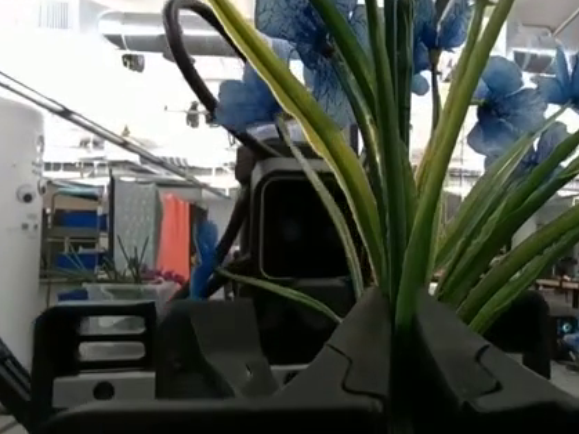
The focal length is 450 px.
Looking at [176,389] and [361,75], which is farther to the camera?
[176,389]

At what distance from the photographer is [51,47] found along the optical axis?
3927mm

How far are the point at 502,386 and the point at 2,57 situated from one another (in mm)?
4453

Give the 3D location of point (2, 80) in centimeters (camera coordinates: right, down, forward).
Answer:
(-215.9, -103.0, 376.5)

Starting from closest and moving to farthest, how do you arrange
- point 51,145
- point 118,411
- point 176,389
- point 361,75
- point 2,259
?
point 118,411, point 361,75, point 176,389, point 2,259, point 51,145

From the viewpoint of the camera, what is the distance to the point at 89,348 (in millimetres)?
173

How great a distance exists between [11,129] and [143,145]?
37.27 inches

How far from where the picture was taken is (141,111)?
4.17 metres

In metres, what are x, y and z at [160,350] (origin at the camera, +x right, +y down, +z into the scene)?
(-0.041, 0.043, 0.152)

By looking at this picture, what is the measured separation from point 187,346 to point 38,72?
4.35 meters

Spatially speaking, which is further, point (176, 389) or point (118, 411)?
point (176, 389)

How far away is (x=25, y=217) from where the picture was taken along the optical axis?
136.69 inches

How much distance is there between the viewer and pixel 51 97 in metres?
3.90

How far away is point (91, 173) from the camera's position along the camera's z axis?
4.08 metres

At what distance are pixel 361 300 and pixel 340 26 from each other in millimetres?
64

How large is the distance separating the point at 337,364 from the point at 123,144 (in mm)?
4341

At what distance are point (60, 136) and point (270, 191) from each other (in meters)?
4.27

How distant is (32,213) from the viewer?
138.52 inches

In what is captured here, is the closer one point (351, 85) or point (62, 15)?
point (351, 85)

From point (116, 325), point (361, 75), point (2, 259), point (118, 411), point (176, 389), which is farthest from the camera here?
point (2, 259)

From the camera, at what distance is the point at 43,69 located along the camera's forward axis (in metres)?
3.89

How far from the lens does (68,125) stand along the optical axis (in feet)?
13.20

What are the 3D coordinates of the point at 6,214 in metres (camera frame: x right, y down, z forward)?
(-1.928, -0.010, 3.378)
